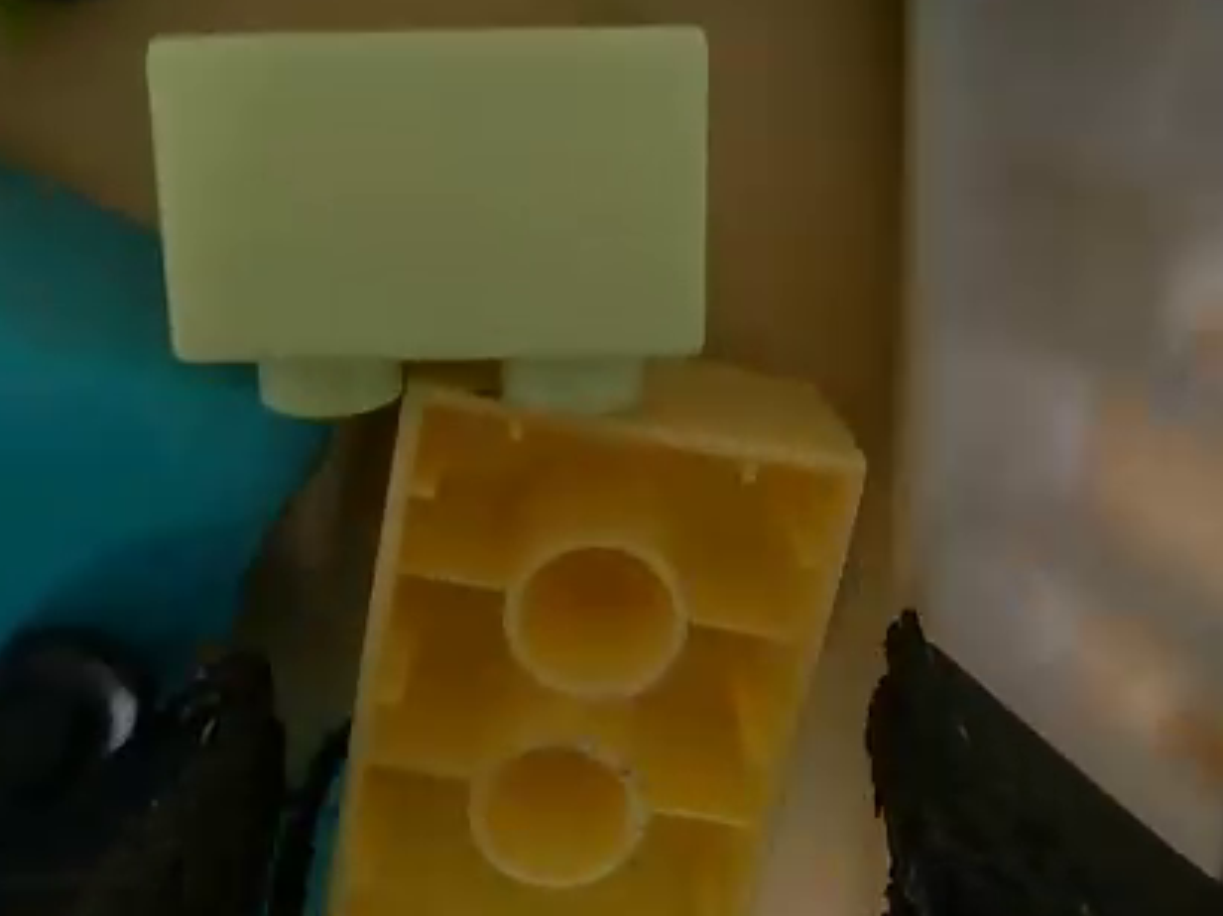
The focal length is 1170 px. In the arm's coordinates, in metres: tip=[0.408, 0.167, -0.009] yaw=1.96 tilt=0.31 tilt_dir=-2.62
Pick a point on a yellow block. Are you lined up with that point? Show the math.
Yellow block: at (575, 685)
Spot straight below the gripper: (561, 715)
Offset right in the picture ≈ 0.002 m
Offset up in the picture ≈ 0.009 m
Picture right, in the arm's axes = (cos(yaw), sin(yaw)) = (cos(1.96), sin(1.96)) = (-0.379, 0.925)
Picture up, in the arm's axes = (-sin(yaw), cos(yaw)) = (-0.925, -0.379)
Move = offset right × picture right + offset up × picture up = 0.002 × (-0.379, 0.925) + 0.009 × (-0.925, -0.379) = (-0.009, -0.002) m
Target = tip + move = (0.408, 0.167) + (-0.009, -0.002) = (0.399, 0.165) m
Length of the move = √((-0.009)² + (-0.002)²) = 0.009 m
Lined up (within 0.02 m)? 0.009 < 0.02, so yes
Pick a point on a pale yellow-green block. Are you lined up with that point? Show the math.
Pale yellow-green block: at (429, 197)
Spot straight below the gripper: (561, 715)
Offset right in the picture ≈ -0.006 m
Offset up in the picture ≈ 0.044 m
Picture right, in the arm's axes = (cos(yaw), sin(yaw)) = (cos(1.96), sin(1.96)) = (-0.379, 0.925)
Picture up, in the arm's axes = (-sin(yaw), cos(yaw)) = (-0.925, -0.379)
Move = offset right × picture right + offset up × picture up = -0.006 × (-0.379, 0.925) + 0.044 × (-0.925, -0.379) = (-0.038, -0.022) m
Target = tip + move = (0.408, 0.167) + (-0.038, -0.022) = (0.370, 0.145) m
Length of the move = √((-0.038)² + (-0.022)²) = 0.044 m
Lined up (within 0.02 m)? 0.044 ≥ 0.02, so no
